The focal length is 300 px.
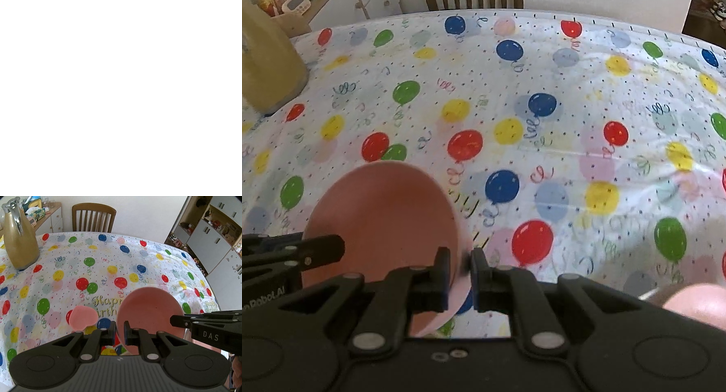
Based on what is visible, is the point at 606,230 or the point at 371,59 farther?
the point at 371,59

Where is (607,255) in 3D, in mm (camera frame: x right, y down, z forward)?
(133, 65, 303)

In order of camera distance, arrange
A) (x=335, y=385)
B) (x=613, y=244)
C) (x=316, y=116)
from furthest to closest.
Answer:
(x=316, y=116), (x=613, y=244), (x=335, y=385)

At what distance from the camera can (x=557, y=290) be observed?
0.09 metres

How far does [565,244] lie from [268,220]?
15.75 inches

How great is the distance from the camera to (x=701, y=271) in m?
0.28

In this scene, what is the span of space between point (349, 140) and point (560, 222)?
1.013 ft

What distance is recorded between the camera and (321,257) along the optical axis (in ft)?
0.54

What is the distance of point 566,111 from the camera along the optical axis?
0.39m

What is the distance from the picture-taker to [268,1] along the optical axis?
53.2 cm

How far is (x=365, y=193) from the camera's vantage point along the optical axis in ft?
0.57

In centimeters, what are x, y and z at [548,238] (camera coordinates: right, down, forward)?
(6.9, 4.6, 31.9)

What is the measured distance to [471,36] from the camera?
48.1cm

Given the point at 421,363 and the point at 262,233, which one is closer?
the point at 421,363

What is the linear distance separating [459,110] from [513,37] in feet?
0.62

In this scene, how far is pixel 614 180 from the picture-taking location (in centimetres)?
34.0

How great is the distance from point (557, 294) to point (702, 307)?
0.26 meters

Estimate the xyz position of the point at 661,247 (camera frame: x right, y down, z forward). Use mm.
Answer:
(202, 60, 299)

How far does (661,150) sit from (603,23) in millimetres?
291

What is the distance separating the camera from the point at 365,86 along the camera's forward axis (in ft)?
1.48

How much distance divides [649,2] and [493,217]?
4.105 feet

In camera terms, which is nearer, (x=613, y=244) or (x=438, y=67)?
(x=613, y=244)

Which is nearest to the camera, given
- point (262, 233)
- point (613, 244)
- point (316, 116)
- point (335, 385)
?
point (335, 385)
